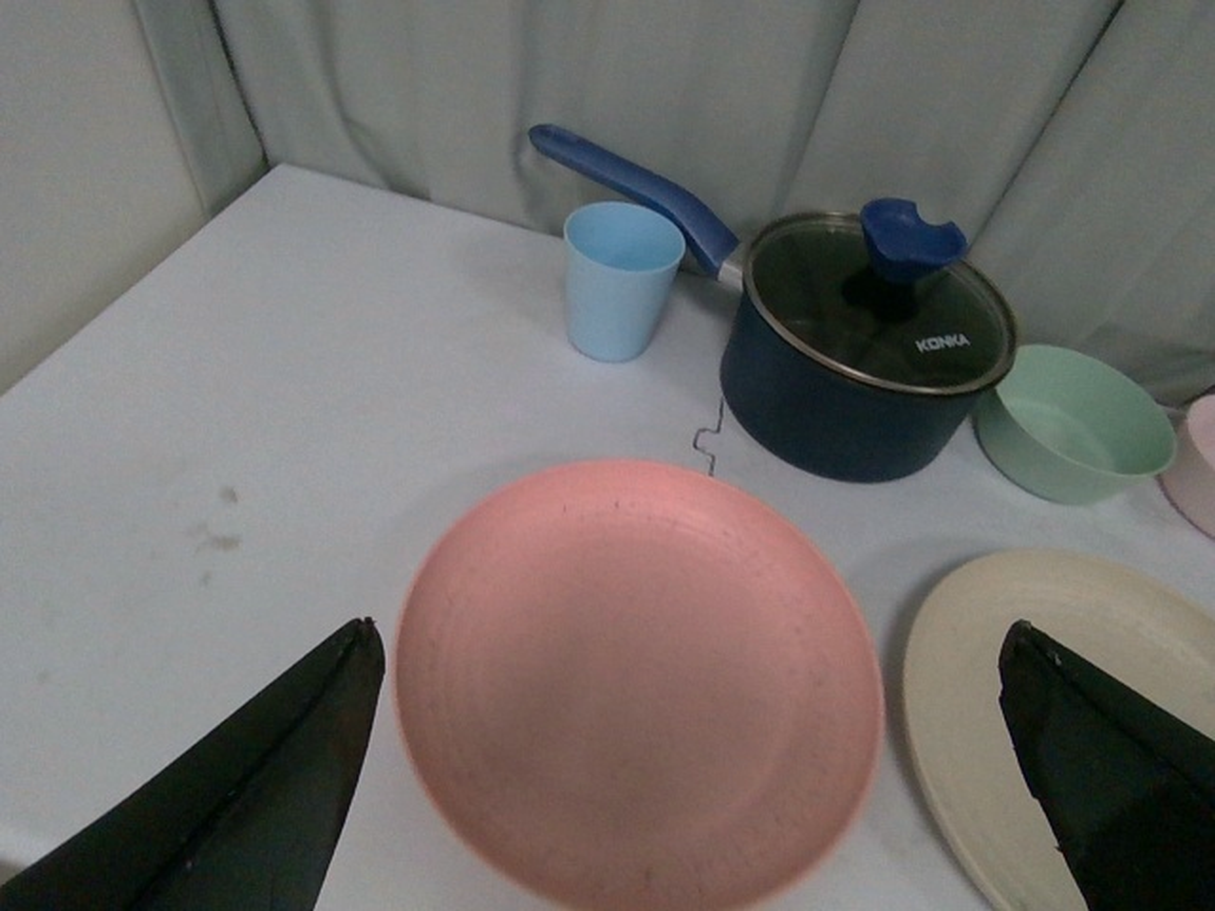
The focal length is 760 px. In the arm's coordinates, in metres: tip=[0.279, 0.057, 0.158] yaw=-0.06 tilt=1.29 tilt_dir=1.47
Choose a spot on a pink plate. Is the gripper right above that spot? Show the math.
Pink plate: at (638, 676)
Where the gripper would land: below the image
Error right in the image ≈ 0.047 m
Error up in the image ≈ 0.126 m
Image right, in the arm's axes = (cos(yaw), sin(yaw)) = (cos(-0.06), sin(-0.06)) = (0.998, -0.060)
Image up, in the arm's axes = (-sin(yaw), cos(yaw)) = (0.060, 0.998)
Move = error right × image right + error up × image up = 0.047 × (0.998, -0.060) + 0.126 × (0.060, 0.998) = (0.054, 0.123) m
Goal = tip + move = (0.279, 0.057) + (0.054, 0.123) = (0.333, 0.180) m
Length of the move = √(0.054² + 0.123²) = 0.134 m
Lined up (within 0.02 m)? 0.134 ≥ 0.02, so no
